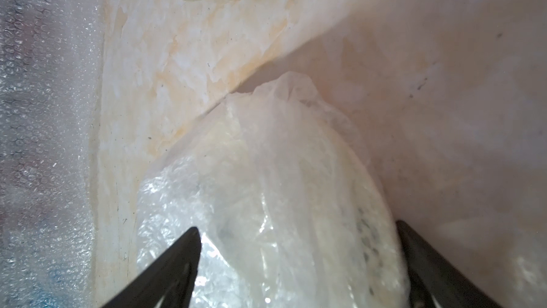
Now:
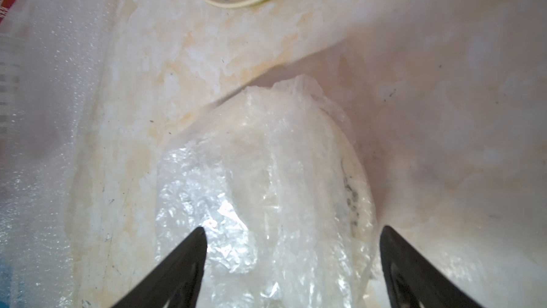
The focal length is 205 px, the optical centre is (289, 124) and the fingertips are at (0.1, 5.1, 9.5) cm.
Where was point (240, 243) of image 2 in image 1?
[230, 293]
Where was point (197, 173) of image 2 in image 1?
[176, 206]
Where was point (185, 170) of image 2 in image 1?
[165, 202]
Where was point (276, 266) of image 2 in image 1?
out of view
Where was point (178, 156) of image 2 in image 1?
[155, 186]
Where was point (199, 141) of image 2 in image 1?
[176, 167]
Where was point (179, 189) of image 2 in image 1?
[160, 224]
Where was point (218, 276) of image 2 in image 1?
out of view
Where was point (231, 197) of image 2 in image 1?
[214, 237]
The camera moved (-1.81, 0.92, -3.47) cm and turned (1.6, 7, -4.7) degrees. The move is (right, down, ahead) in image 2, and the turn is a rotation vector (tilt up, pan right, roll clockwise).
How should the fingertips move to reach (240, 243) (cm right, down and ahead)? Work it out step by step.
Match in image 1: (230, 293)
Lens distortion: small
With the camera's turn undone = (230, 293) rotated by (-1.6, -7, 4.7) degrees = (185, 305)
Disparity in y = 305 - 243 = 62 px
Pixels from centre = 305 - 124 = 181 px
Depth = (focal length * move down - pixels from centre * move ahead) / disparity = (205 * 0.92 - 181 * (-3.47)) / 62 = (188.6 - (-628.07)) / 62 = 816.67 / 62 = 13.2 cm
Right of the camera: about -3.2 cm
Down from the camera: about 7.1 cm
Offset = (right, down, depth) - fingertips = (-3.2, 7.1, 13.2) - (0.1, 5.1, 9.5) = (-3.3, 2.0, 3.7) cm
Is that point where the fingertips would close? no
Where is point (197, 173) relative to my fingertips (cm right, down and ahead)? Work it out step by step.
Match in image 1: (176, 206)
Lens distortion: small
With the camera's turn undone = (176, 206) rotated by (-1.6, -7, 4.7) degrees = (132, 208)
Disparity in x = 132 - 197 = -65 px
Pixels from centre = 132 - 289 = -157 px
Depth = (focal length * move right - pixels from centre * move ahead) / disparity = (205 * (-1.81) - (-157) * (-3.47)) / (-65) = (-371.05 - 544.79) / (-65) = -915.84 / (-65) = 14.1 cm
Right of the camera: about -6.4 cm
Down from the camera: about 3.1 cm
Offset = (right, down, depth) - fingertips = (-6.4, 3.1, 14.1) - (0.1, 5.1, 9.5) = (-6.5, -2.0, 4.6) cm
Is that point where the fingertips would close? no
